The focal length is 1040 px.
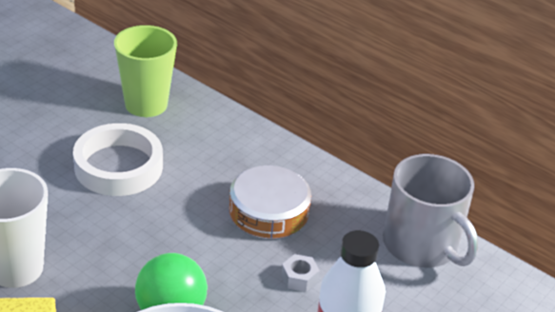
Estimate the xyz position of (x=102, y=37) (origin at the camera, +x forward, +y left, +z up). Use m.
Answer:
(1.343, 0.227, 0.154)

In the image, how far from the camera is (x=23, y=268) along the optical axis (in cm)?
98.2

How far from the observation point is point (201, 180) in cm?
113.9

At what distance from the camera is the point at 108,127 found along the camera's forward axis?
1160 millimetres

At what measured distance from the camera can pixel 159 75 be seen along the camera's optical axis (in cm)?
117.9

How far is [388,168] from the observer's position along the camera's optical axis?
153.2 centimetres

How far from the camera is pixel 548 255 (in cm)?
141.1

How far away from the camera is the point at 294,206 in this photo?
106.4 cm

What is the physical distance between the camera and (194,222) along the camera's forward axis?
1087 millimetres

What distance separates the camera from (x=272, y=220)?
1.053 metres
